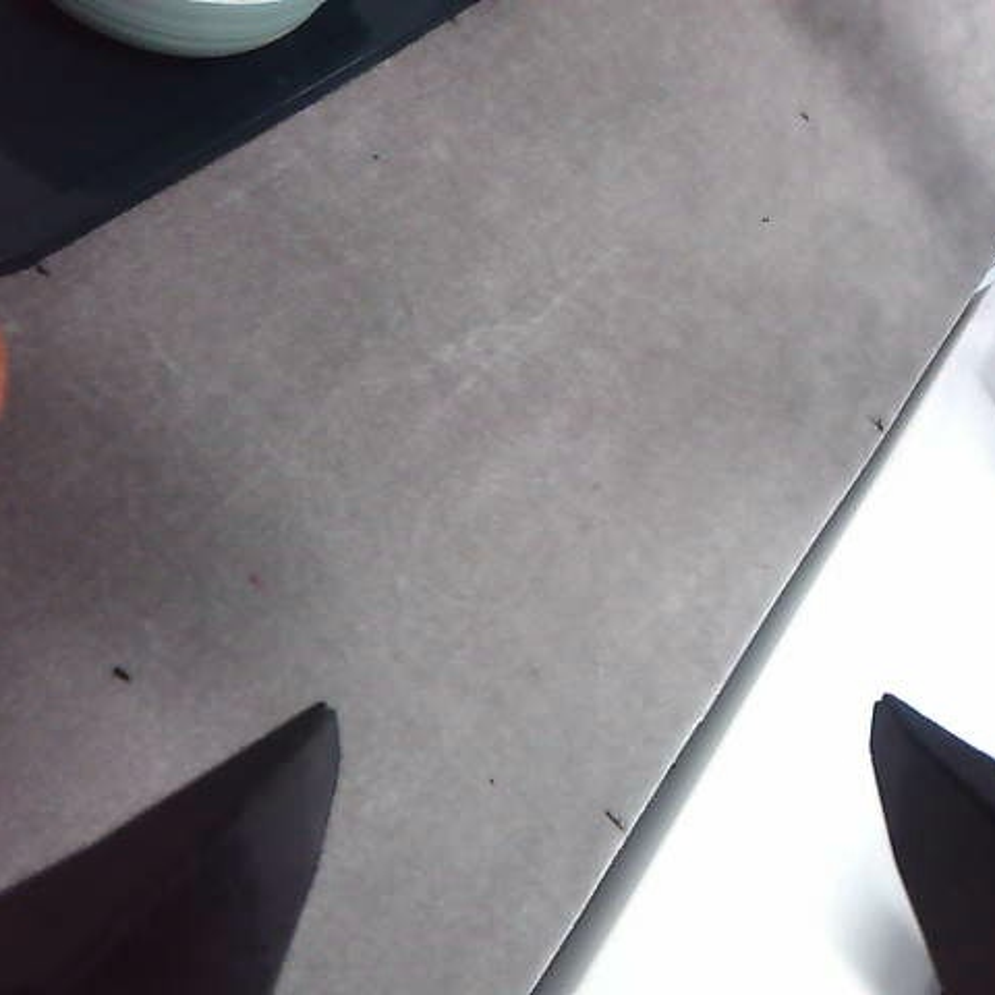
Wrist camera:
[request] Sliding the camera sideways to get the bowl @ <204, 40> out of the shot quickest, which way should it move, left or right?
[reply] right
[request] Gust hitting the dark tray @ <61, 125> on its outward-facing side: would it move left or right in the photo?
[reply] right
